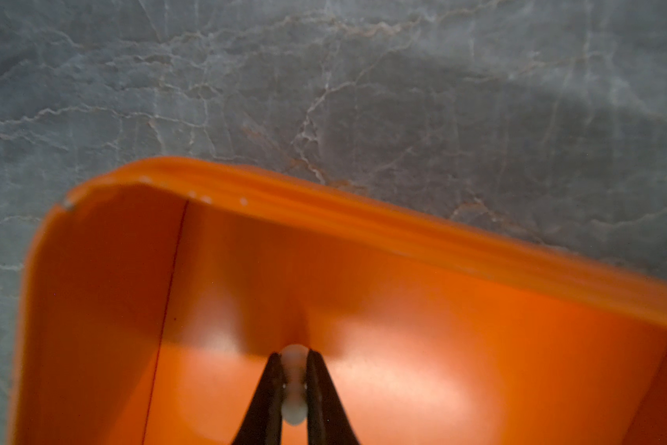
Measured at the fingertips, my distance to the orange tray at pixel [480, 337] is 2.7 inches.
